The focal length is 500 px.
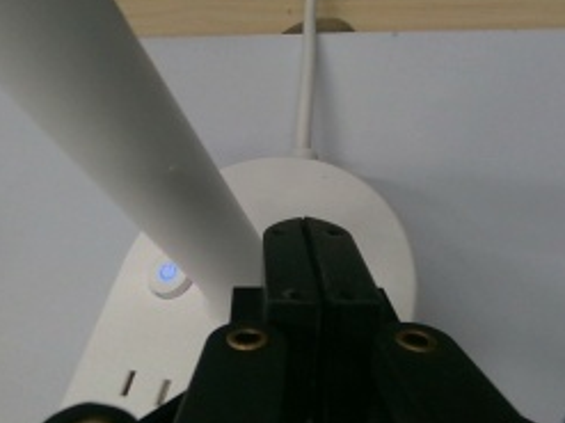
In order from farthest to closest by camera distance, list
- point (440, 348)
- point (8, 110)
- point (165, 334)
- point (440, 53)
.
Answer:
point (8, 110) > point (440, 53) > point (165, 334) > point (440, 348)

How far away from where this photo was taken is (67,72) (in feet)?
0.230

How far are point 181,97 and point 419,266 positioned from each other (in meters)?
0.146

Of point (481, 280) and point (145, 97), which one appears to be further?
point (481, 280)

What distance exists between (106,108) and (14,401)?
15.8cm

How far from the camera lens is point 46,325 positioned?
197 millimetres

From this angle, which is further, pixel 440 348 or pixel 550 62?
pixel 550 62

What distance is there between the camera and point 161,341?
0.483ft

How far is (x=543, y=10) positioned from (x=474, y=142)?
0.085m

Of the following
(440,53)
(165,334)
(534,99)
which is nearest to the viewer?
(165,334)

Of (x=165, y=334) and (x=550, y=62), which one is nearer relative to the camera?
(x=165, y=334)

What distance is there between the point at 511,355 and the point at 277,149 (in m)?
0.117

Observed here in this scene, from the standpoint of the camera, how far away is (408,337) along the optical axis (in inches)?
2.90

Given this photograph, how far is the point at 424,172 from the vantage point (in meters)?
0.190

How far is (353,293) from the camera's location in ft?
0.255

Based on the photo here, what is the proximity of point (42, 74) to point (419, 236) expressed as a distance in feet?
0.454

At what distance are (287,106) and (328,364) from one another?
0.167 meters

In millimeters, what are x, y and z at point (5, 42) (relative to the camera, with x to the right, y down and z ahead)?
(-37, -23, 65)

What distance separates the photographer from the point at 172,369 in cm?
14.2

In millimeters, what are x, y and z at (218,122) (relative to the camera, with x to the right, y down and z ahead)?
(-30, -42, 231)

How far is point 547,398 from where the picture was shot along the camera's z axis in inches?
5.59

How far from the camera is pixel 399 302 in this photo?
13.7cm

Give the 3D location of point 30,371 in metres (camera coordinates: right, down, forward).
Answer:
(-0.099, 0.063, 0.187)
